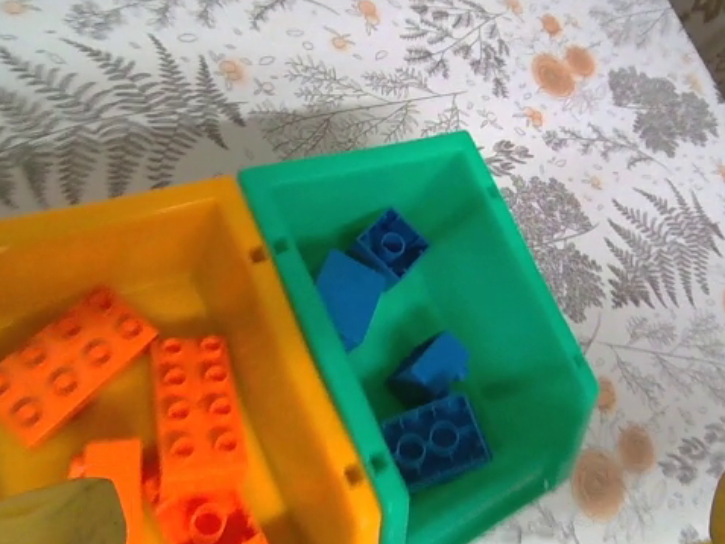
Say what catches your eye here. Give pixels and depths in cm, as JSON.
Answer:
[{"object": "green bin", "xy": [529, 300], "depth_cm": 27.4}, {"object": "orange-yellow bin", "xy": [96, 230], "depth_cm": 21.0}]

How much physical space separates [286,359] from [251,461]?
0.260ft

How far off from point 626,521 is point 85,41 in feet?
1.324

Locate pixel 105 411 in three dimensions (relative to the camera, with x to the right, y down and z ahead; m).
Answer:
(-0.108, 0.059, 0.256)

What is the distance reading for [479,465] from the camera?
0.935ft

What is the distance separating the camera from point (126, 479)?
220 mm

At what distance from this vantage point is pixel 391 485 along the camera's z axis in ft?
0.690

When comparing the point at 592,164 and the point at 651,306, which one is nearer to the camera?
the point at 651,306

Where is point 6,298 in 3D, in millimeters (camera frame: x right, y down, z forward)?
(-132, 10, 228)

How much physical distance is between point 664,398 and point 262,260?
299 mm

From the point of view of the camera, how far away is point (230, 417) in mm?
238

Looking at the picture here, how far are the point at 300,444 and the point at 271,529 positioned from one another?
6.0cm

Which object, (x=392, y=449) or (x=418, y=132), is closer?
(x=392, y=449)

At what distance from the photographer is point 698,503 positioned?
35.9cm

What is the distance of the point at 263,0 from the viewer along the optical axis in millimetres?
377

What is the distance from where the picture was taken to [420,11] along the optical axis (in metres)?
0.429

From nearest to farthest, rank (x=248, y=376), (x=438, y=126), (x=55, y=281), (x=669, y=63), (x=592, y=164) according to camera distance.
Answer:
(x=55, y=281)
(x=248, y=376)
(x=438, y=126)
(x=592, y=164)
(x=669, y=63)

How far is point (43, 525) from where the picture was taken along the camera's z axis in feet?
0.258
